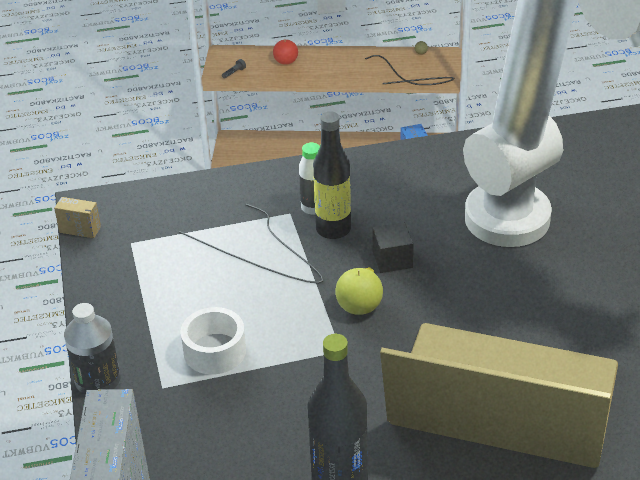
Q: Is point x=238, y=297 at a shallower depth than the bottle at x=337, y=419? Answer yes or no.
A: no
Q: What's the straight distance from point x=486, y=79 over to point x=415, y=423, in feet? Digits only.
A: 7.9
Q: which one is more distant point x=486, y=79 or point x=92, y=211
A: point x=486, y=79
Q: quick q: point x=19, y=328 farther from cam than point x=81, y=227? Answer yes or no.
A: yes
